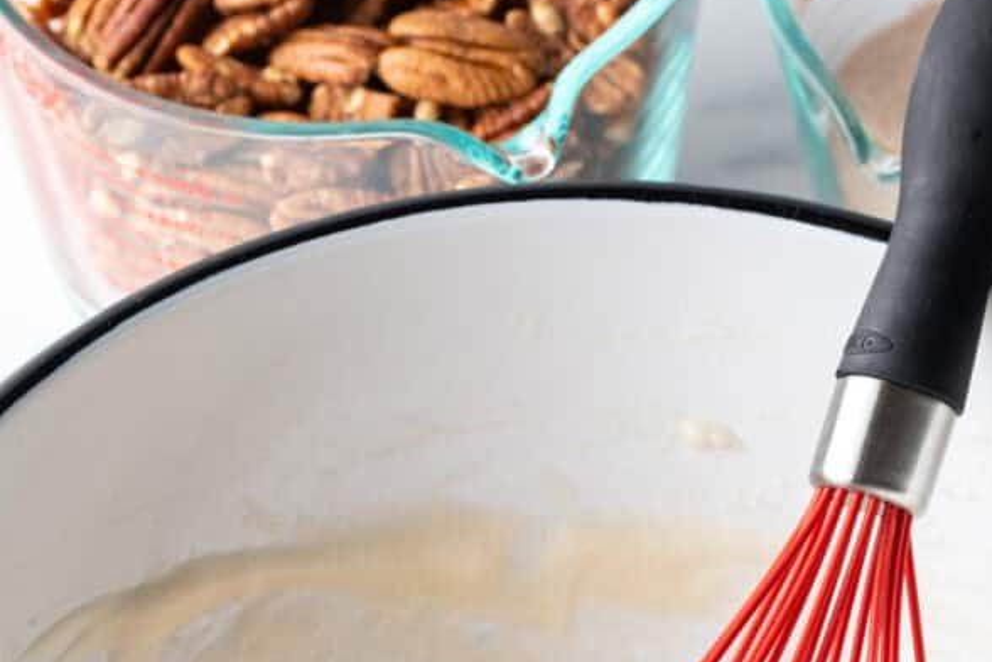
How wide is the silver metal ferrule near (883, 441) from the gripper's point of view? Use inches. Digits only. 0.8
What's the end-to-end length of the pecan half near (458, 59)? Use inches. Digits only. 1.3
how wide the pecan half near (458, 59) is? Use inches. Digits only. 0.8
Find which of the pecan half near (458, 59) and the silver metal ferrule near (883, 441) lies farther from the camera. pecan half
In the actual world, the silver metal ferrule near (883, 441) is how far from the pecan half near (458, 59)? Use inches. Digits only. 7.5
